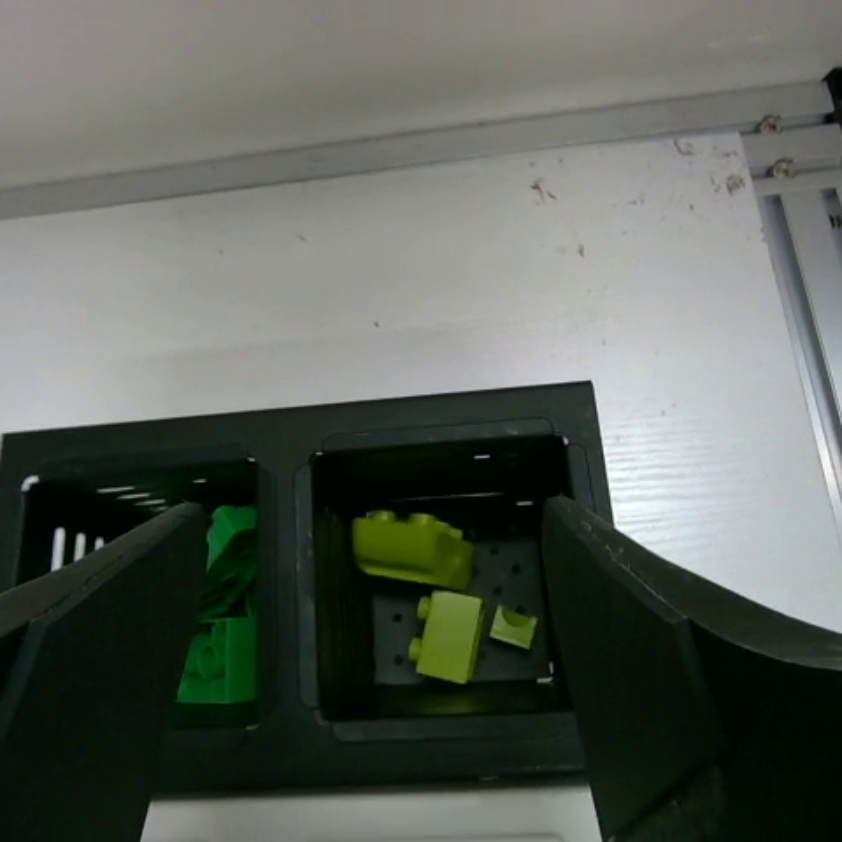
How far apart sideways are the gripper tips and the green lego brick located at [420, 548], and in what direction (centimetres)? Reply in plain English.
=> Approximately 1.3 centimeters to the right.
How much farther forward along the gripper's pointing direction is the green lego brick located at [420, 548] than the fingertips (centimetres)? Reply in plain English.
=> That'd be 4.3 centimeters.
